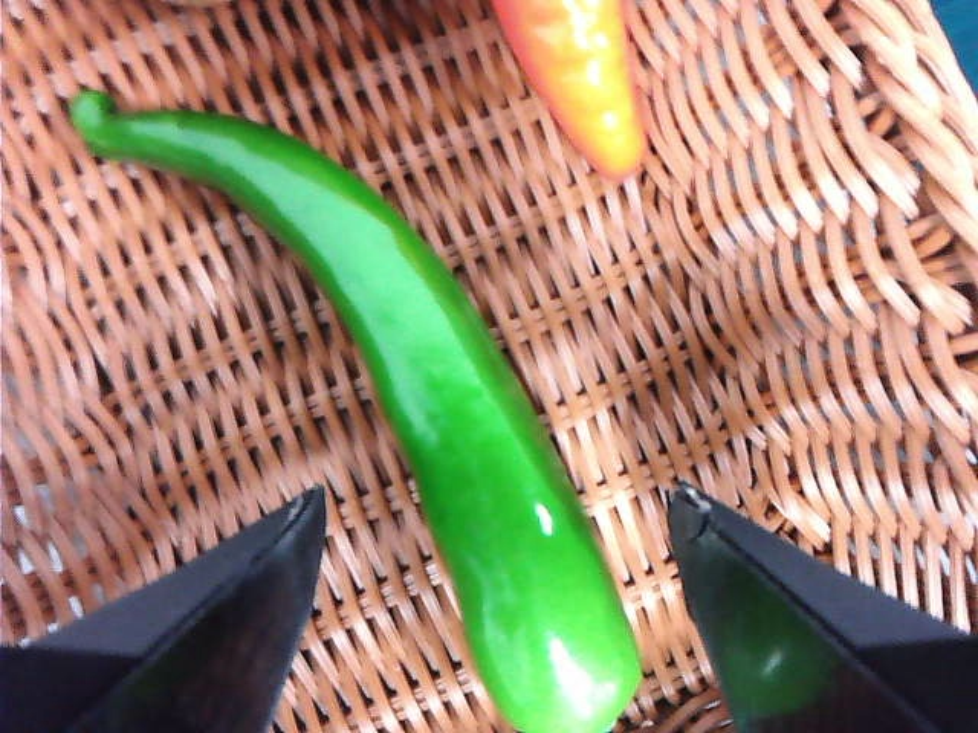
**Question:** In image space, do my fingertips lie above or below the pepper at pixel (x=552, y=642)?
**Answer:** above

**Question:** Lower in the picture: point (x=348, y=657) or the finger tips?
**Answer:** point (x=348, y=657)

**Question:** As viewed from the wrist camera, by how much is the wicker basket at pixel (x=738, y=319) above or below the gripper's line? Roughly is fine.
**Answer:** up: 1 inch

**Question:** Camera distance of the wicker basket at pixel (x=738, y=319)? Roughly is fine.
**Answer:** 6 inches

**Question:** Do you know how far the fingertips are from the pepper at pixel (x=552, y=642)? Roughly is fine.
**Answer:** 1 inch

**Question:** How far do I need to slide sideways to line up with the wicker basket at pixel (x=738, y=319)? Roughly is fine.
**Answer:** right: 2 inches

